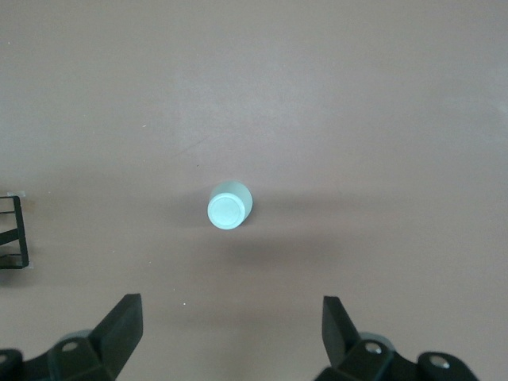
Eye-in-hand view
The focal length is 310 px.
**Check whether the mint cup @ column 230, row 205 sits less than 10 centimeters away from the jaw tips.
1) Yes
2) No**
2)

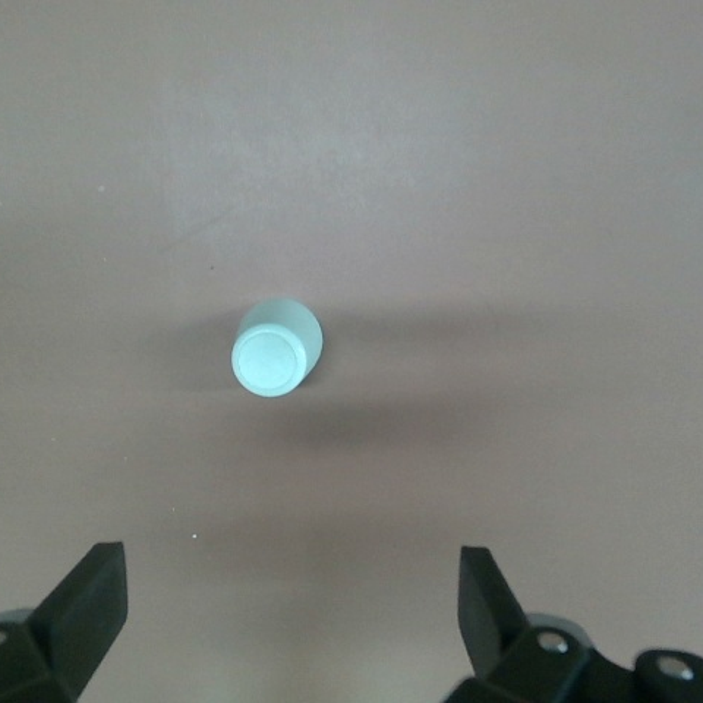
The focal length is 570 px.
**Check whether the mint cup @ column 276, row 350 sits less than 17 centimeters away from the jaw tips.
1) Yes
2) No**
2)

